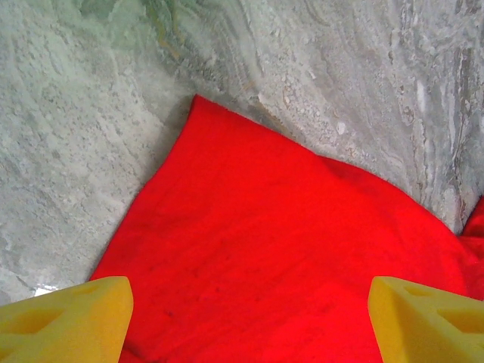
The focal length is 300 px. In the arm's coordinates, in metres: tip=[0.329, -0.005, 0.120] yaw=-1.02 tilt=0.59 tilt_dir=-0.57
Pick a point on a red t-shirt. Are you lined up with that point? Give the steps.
Red t-shirt: at (280, 250)
Spot straight below the gripper: (161, 210)
Error right in the image ≈ 0.092 m
Error up in the image ≈ -0.048 m
Image right, in the arm's axes = (cos(yaw), sin(yaw)) = (cos(-1.02), sin(-1.02)) = (0.523, -0.852)
Image up, in the arm's axes = (-sin(yaw), cos(yaw)) = (0.852, 0.523)
Move = error right · image right + error up · image up = 0.092 · (0.523, -0.852) + (-0.048) · (0.852, 0.523) = (0.007, -0.103) m
Target = tip + move = (0.329, -0.005) + (0.007, -0.103) = (0.336, -0.108) m
Distance to move = √(0.007² + (-0.103)²) = 0.103 m
Lined up (within 0.02 m)? 0.103 ≥ 0.02, so no
